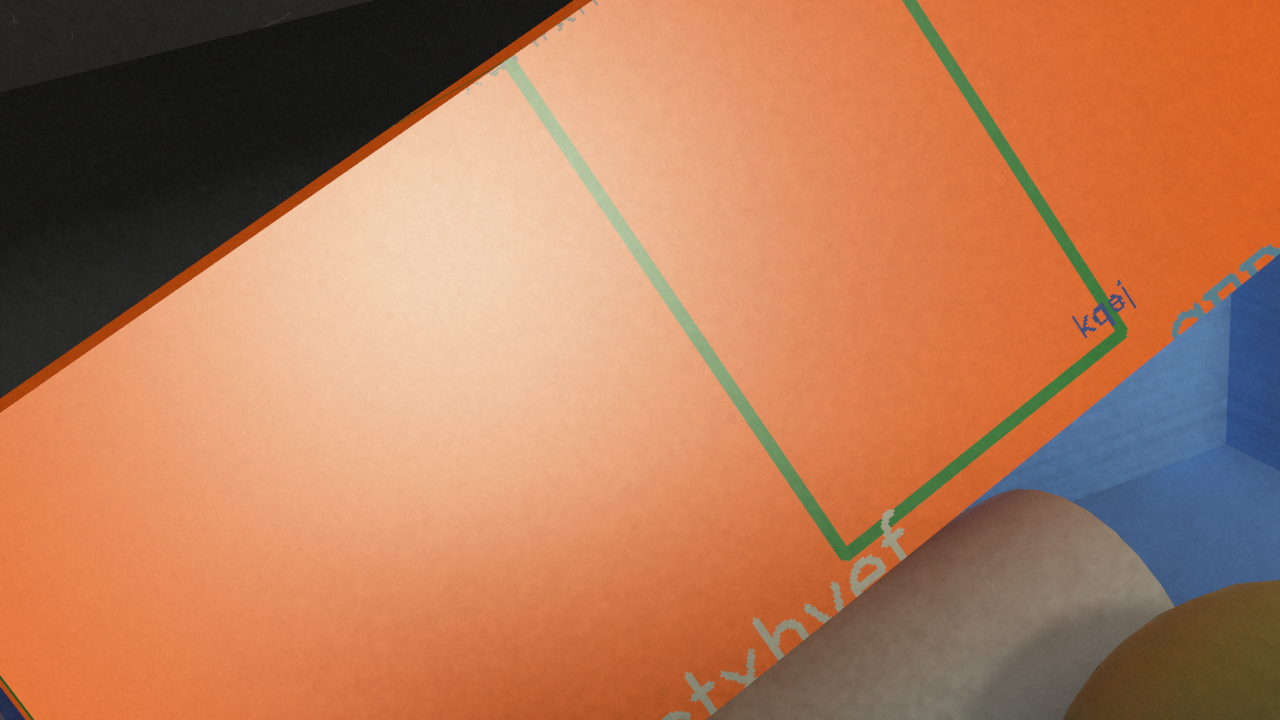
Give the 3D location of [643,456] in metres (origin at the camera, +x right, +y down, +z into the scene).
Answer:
(0.000, 0.012, 0.283)

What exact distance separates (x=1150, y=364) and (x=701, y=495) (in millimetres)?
217

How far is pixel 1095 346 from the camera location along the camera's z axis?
30.2 centimetres

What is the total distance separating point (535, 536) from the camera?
0.913 ft

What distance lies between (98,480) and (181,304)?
22 millimetres

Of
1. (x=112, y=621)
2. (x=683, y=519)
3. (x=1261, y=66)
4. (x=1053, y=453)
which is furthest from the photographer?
(x=1053, y=453)

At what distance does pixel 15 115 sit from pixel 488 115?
1.814ft

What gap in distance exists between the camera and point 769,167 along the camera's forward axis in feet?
0.946

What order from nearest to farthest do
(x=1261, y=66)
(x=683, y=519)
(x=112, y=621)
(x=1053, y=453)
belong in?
1. (x=112, y=621)
2. (x=683, y=519)
3. (x=1261, y=66)
4. (x=1053, y=453)

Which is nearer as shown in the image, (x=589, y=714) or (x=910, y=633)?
(x=589, y=714)

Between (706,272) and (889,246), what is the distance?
25mm

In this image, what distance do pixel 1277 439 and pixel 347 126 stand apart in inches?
14.49

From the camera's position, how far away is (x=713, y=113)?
0.286 metres

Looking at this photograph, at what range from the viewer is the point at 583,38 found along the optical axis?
0.281m

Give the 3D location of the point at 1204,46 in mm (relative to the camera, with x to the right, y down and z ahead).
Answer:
(76, -42, 307)

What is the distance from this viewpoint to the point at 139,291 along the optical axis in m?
0.633

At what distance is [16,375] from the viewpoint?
587 mm

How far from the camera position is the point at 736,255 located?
28.7cm

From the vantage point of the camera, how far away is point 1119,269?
30.3cm

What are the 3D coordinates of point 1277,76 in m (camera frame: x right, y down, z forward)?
(0.087, -0.039, 0.311)

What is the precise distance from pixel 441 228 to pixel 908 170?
62 millimetres

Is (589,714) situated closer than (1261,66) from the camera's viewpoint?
Yes
